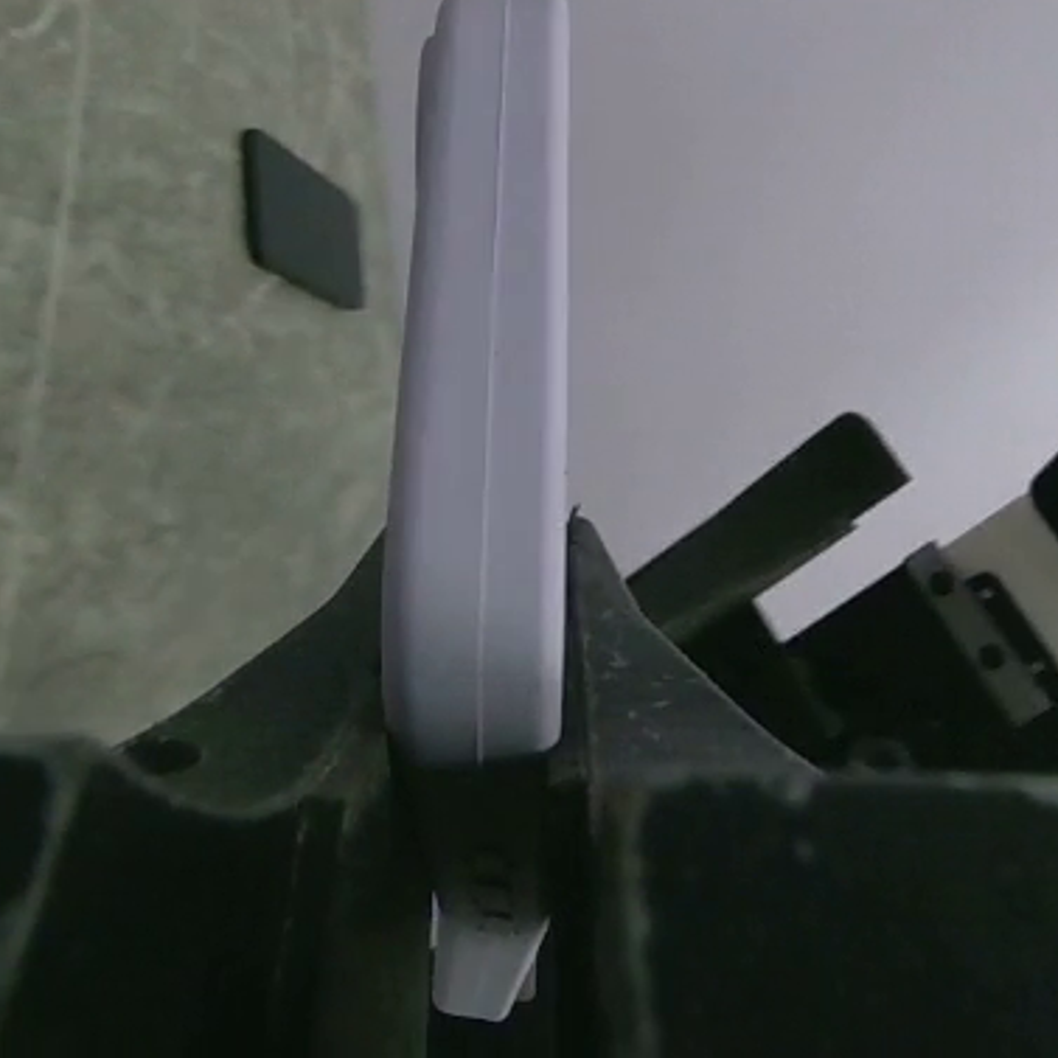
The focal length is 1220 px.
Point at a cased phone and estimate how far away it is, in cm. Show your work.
Position in the image: (486, 413)
Edge pixels: (392, 499), (565, 504)
Span in pixels = sqrt((565 - 392)**2 + (504 - 499)**2) = 173 px
Actual span ~ 1.2 cm
Depth = focal length * actual span / span in pixels = 1220 * 1.2 / 173 = 8.5 cm
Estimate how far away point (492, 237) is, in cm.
9.8
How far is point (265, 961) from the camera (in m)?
0.054
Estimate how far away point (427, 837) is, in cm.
9.3
